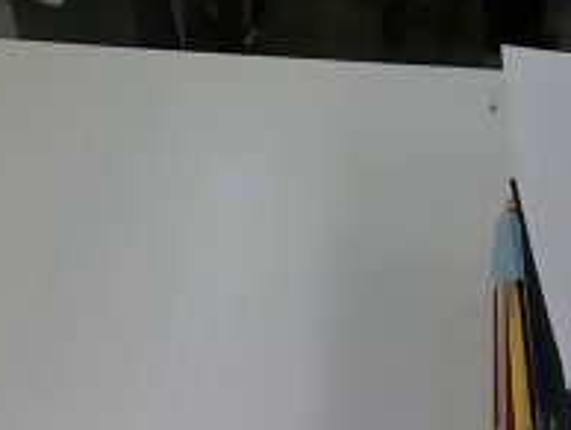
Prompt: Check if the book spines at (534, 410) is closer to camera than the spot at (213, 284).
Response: yes

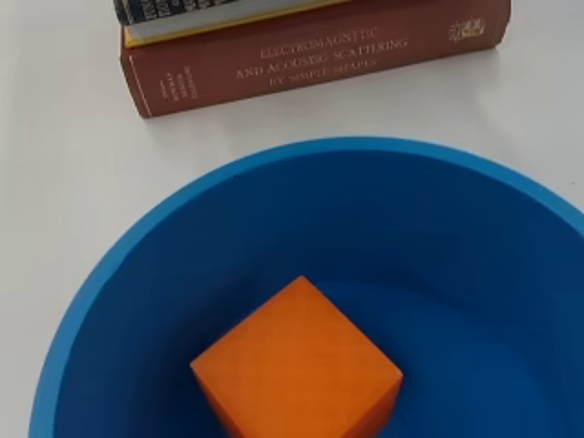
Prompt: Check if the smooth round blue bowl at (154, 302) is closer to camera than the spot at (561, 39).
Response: yes

